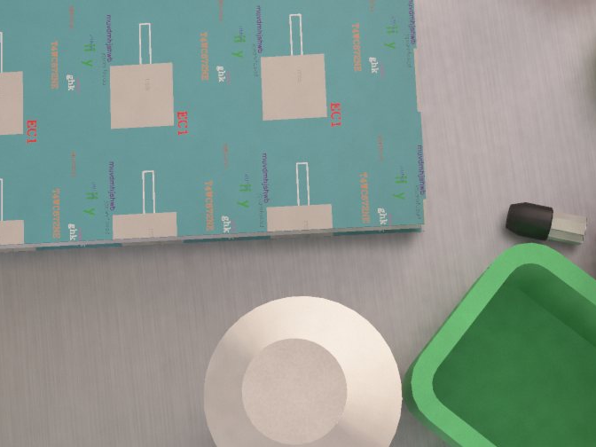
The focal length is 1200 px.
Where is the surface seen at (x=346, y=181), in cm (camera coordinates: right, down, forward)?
(2.1, -1.8, 52.0)

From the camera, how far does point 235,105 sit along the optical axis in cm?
52.8

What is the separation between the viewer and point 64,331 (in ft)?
1.76

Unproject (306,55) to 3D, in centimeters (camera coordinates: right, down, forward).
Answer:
(0.4, -7.4, 53.0)

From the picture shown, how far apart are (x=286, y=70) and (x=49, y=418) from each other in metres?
0.19

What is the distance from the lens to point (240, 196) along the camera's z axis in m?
0.52

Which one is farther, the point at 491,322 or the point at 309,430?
the point at 491,322

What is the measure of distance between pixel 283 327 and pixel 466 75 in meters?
0.21

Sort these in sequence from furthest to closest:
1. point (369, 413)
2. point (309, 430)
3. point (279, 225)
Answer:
point (279, 225), point (369, 413), point (309, 430)

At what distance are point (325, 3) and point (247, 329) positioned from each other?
0.20 metres

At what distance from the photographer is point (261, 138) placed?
525 millimetres

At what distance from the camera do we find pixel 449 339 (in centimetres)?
45.3

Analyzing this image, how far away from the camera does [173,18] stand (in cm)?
53.6

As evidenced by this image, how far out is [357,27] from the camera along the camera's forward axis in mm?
531

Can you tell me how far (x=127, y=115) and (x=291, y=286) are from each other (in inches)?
4.14

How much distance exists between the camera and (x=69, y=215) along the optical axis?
0.52 meters

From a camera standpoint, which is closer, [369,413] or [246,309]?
[369,413]

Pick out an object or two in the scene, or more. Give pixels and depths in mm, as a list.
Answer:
- plug (545, 223): 521 mm
- bottle (302, 379): 341 mm
